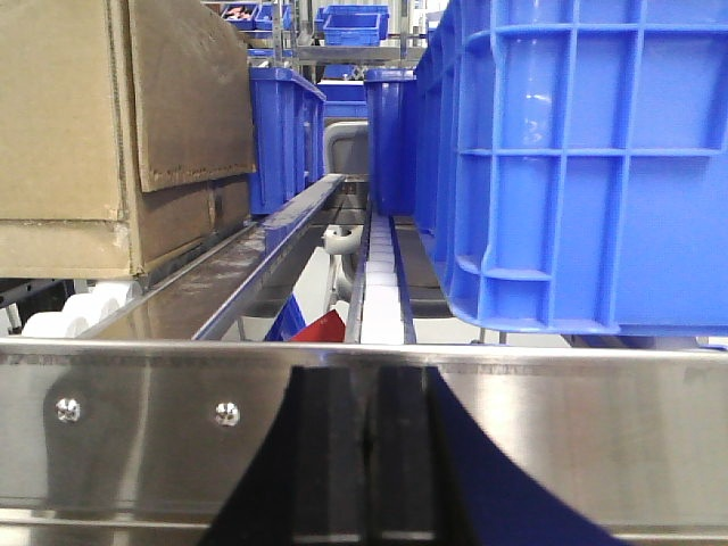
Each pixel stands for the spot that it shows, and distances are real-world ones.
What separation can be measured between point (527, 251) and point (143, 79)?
0.256 meters

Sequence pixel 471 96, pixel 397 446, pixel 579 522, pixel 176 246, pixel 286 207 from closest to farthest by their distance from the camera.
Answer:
pixel 579 522 < pixel 397 446 < pixel 471 96 < pixel 176 246 < pixel 286 207

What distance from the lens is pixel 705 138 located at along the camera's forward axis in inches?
9.82

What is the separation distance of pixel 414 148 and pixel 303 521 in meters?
0.615

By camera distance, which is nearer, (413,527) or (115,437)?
(413,527)

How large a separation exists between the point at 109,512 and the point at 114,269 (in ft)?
0.594

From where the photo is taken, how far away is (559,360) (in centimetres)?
19.7

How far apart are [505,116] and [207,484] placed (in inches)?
7.72

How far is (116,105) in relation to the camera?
13.45 inches

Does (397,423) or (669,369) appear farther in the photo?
(669,369)

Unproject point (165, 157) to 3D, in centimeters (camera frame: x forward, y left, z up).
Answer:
(38.8, 13.6, 6.7)

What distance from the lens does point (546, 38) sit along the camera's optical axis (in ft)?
0.799

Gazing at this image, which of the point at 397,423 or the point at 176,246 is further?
the point at 176,246

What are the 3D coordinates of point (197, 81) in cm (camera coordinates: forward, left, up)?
(46.0, 13.5, 14.2)

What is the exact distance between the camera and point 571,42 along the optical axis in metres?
0.238

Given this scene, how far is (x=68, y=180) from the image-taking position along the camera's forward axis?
34.6 centimetres

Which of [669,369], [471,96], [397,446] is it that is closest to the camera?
[397,446]

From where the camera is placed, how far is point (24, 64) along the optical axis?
33.0cm

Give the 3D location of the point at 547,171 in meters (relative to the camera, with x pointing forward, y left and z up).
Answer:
(0.257, -0.084, 0.038)

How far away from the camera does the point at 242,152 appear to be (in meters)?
0.606

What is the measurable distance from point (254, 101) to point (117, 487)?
0.519 m

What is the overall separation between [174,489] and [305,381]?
0.140m

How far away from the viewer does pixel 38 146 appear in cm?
34.1
